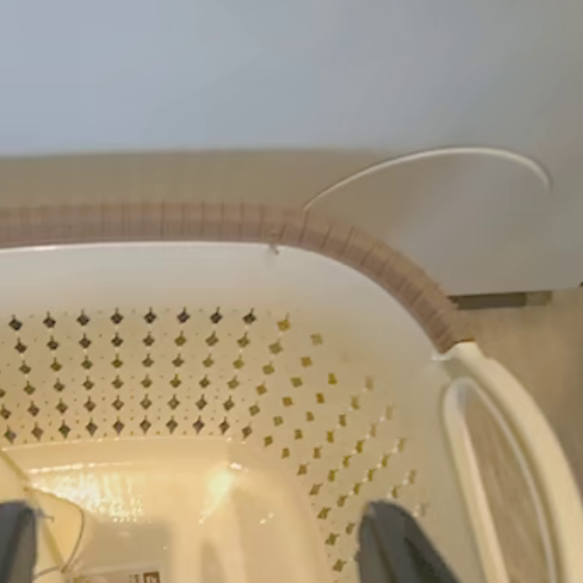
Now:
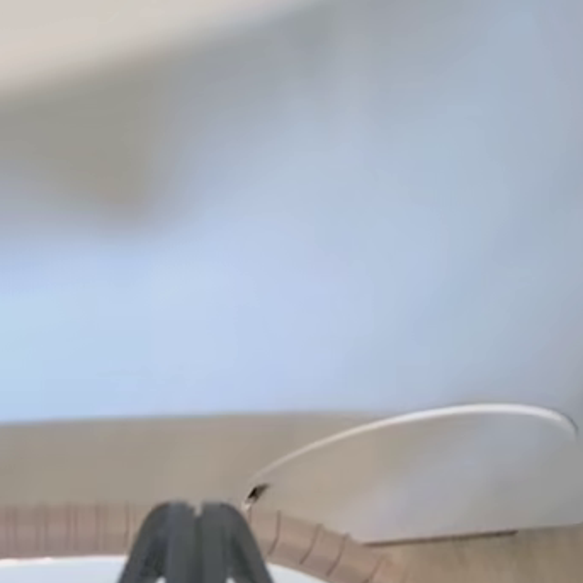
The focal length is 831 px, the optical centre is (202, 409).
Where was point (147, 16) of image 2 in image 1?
out of view
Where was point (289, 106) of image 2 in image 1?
out of view
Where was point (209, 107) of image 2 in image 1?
out of view
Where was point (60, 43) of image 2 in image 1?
out of view
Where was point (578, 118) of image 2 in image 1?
out of view
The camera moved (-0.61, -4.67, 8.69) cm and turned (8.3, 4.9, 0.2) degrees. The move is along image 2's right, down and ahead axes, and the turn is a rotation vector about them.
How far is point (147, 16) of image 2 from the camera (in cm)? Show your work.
Same point in image 1: out of view, so can't triangulate
Estimated depth ≈ 10.5 cm
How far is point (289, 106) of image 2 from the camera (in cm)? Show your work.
Same point in image 1: out of view, so can't triangulate
Estimated depth ≈ 12.1 cm
